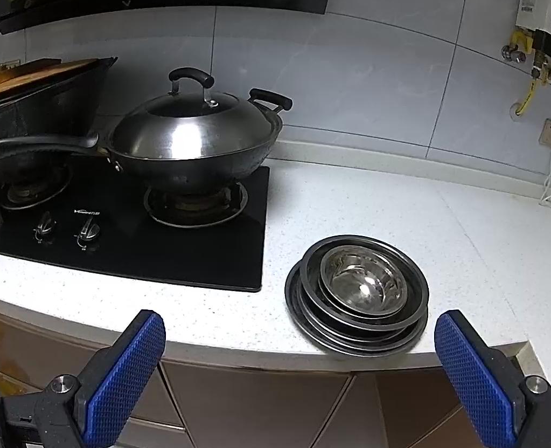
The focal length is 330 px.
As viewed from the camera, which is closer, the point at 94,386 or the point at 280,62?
the point at 94,386

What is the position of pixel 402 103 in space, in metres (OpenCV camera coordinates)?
(0.313, -0.301, 0.743)

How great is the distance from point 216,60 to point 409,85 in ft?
1.531

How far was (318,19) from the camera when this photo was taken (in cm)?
63.6

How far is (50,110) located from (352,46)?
63.4 centimetres

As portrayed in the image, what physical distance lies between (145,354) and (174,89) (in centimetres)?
54.6

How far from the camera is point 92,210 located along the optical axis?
1.858ft

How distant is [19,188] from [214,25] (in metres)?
0.568

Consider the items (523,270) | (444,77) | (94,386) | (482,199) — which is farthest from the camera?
(482,199)

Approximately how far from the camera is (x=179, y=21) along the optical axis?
2.098 feet

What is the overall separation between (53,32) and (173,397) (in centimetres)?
90.4

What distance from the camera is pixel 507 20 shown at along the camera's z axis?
0.576 m

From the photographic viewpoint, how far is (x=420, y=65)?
0.682 metres

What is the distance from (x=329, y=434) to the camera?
0.607 metres

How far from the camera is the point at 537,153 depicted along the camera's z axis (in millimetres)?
785

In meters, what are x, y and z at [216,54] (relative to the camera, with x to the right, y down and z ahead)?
(-0.141, -0.391, 0.691)

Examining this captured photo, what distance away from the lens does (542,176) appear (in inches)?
32.57

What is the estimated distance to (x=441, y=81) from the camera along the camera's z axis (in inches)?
27.58

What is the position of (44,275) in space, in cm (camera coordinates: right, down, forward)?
(-36.4, 8.0, 42.4)

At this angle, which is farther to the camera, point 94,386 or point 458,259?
point 458,259

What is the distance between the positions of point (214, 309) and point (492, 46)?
873 mm

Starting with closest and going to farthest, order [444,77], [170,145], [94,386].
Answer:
[94,386] → [170,145] → [444,77]

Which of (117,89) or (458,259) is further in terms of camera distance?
(117,89)
